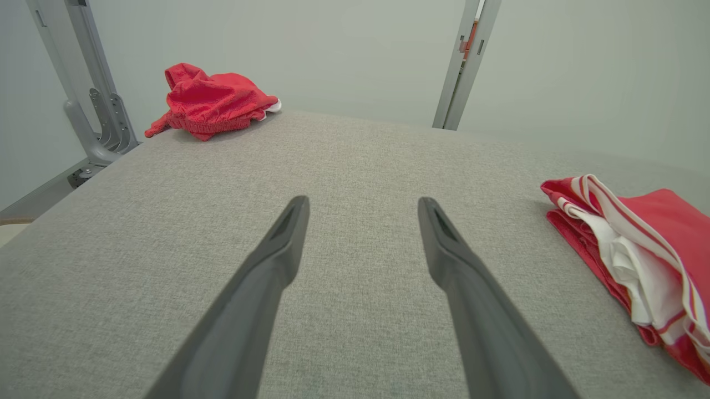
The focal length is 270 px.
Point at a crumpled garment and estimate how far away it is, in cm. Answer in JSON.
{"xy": [214, 102], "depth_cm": 35.4}
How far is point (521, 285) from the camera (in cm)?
22.3
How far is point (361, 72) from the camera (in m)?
0.727
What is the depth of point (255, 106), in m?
0.388
